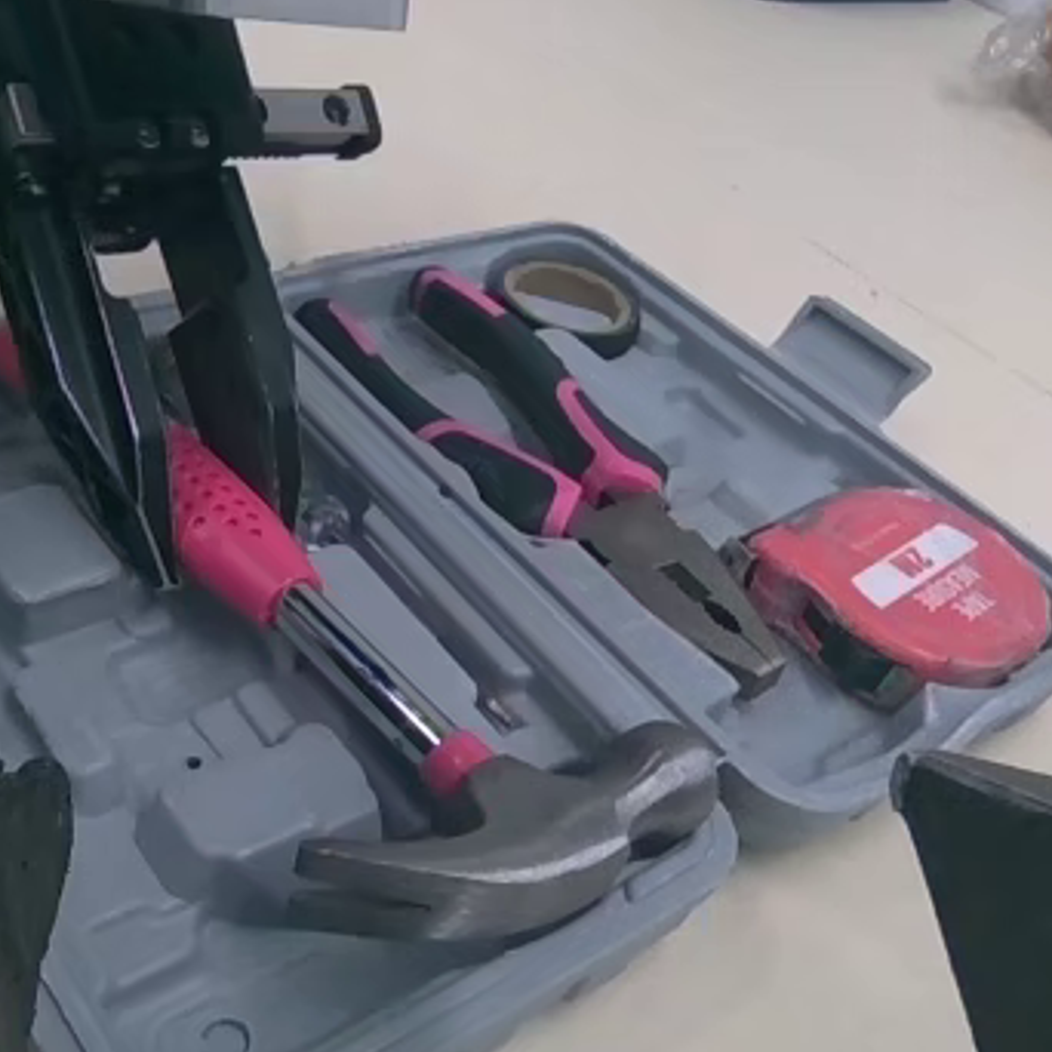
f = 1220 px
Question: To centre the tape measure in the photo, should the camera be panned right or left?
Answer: right

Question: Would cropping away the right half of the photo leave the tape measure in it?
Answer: no

